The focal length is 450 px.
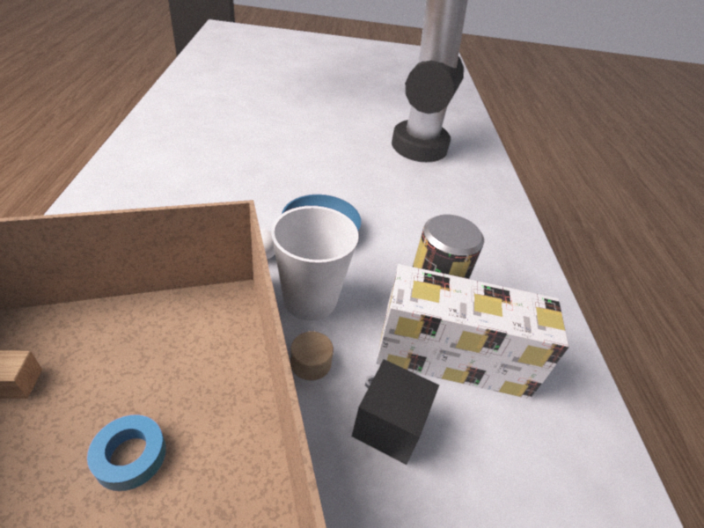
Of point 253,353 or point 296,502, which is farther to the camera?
point 253,353

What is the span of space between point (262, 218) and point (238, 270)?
133mm

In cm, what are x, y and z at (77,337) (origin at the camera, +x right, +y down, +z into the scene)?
(-28.7, 7.7, 46.7)

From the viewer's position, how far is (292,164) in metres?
0.763

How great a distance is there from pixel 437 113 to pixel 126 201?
519 mm

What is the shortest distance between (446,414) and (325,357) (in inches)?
5.37

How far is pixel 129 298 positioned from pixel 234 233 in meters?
0.145

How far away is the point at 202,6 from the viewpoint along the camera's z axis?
4.670 feet

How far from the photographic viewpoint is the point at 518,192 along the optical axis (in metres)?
0.779

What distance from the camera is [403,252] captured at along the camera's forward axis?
0.629 m

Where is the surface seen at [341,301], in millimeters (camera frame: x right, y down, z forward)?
(-14, 46, 549)

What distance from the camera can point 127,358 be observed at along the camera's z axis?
0.456m

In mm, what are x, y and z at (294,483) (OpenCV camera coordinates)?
(-46, 176, 358)

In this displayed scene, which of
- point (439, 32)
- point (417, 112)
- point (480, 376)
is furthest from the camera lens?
point (417, 112)

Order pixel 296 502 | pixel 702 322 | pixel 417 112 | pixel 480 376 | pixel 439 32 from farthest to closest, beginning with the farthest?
pixel 702 322 > pixel 417 112 > pixel 439 32 > pixel 480 376 > pixel 296 502

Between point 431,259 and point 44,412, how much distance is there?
396mm

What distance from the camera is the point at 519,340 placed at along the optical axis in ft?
1.376

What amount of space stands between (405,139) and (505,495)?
0.588 metres

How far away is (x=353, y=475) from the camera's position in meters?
0.400

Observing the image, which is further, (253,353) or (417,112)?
(417,112)

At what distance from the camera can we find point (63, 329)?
47.2 centimetres

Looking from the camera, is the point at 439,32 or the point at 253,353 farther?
the point at 439,32

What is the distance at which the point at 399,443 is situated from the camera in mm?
394
